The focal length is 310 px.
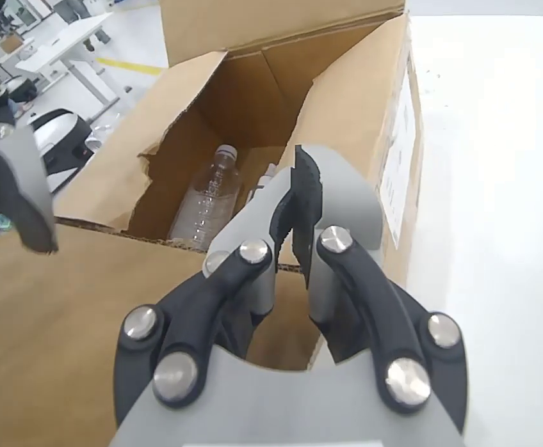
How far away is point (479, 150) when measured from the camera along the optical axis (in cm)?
29.9

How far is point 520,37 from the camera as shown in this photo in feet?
1.123

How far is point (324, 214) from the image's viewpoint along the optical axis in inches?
3.70

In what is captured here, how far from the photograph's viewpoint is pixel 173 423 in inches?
2.37

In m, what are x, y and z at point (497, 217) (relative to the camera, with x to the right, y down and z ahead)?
(0.207, -0.003, 0.263)

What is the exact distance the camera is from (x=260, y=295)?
0.092m

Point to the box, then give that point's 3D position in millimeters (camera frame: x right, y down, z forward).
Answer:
(353, 113), at (56, -76, 202)

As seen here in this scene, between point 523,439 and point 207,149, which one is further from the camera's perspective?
point 207,149

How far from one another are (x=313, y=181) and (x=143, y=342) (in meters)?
0.063

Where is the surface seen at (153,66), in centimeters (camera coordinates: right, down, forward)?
(-116.5, -150.9, 286.5)

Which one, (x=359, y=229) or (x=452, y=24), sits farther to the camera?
(x=452, y=24)

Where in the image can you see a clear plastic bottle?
(206, 209)

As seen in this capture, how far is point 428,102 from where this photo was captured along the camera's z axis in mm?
362

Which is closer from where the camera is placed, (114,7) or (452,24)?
(452,24)

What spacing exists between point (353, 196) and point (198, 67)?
0.311m

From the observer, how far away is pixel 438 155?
1.050ft

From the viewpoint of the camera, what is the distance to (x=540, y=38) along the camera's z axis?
0.326m

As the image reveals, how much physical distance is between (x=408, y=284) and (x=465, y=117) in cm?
21.4

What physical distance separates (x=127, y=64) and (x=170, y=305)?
3920 mm
